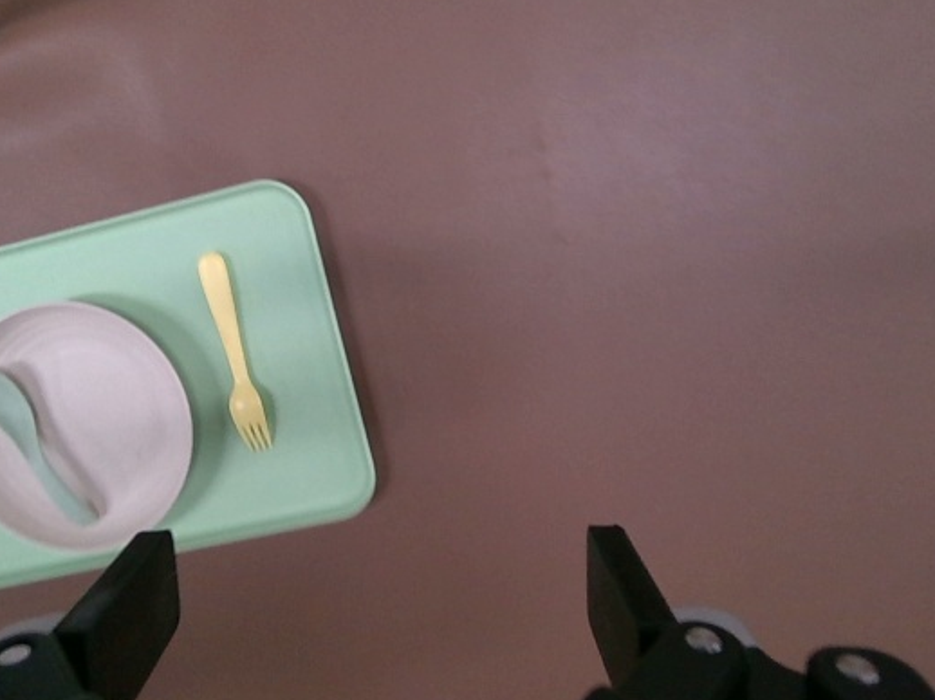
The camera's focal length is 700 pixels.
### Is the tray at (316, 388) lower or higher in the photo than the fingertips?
In the photo, the tray at (316, 388) appears higher than the fingertips.

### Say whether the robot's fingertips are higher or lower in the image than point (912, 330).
The robot's fingertips are lower in the image.

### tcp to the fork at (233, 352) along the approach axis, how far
The gripper's remaining advance to be level with the fork at (233, 352) is 37.5 centimeters.

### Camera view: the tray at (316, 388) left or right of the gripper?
From the hand's current position, the tray at (316, 388) is to the left.

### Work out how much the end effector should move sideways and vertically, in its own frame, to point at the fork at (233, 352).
The in-plane displacement from the gripper axis to the fork at (233, 352) amounts to 13.6 centimeters left and 3.8 centimeters down.

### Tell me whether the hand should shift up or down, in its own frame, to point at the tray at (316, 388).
In the end effector's frame, the vertical direction toward the tray at (316, 388) is down.

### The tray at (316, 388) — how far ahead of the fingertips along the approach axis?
The tray at (316, 388) lies ahead of the gripper tips, along the gripper axis, by 37.2 centimeters.

